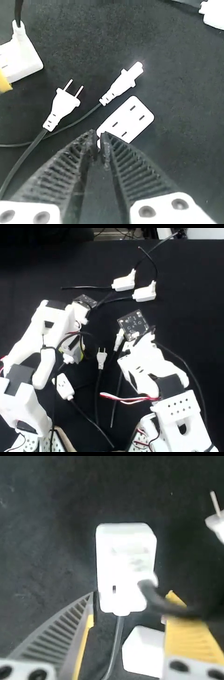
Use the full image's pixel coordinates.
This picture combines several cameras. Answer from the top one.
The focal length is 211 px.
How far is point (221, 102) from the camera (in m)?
0.218
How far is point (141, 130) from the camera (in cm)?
18.6
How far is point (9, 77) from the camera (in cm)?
19.4
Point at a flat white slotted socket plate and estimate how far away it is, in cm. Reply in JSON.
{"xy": [127, 117], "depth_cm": 18.8}
